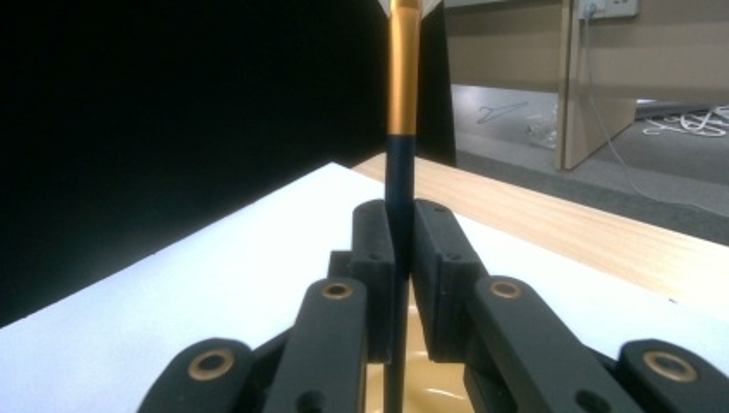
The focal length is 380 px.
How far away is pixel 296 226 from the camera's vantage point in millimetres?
391

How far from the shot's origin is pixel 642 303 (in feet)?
0.743

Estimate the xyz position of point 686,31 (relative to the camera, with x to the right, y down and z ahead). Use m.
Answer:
(0.912, -0.494, 1.051)

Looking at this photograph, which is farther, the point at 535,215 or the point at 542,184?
the point at 542,184

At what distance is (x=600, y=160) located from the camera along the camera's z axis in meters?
1.549

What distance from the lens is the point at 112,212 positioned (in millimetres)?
486

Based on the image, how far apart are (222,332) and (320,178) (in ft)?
0.784

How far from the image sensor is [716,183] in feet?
4.222

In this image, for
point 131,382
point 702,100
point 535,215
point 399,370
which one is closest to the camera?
point 399,370

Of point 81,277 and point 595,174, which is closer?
point 81,277

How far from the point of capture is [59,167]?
43.9 centimetres

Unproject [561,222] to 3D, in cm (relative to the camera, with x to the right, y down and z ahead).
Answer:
(17.6, 1.4, 33.2)

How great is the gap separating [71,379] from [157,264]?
0.421ft

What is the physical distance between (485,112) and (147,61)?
206.4cm

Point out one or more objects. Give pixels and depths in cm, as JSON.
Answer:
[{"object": "brush handle", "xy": [401, 172], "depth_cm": 8.4}]

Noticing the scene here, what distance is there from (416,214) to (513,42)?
1.602 meters

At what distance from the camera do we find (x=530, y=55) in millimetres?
1416

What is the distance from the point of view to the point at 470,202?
0.387 metres
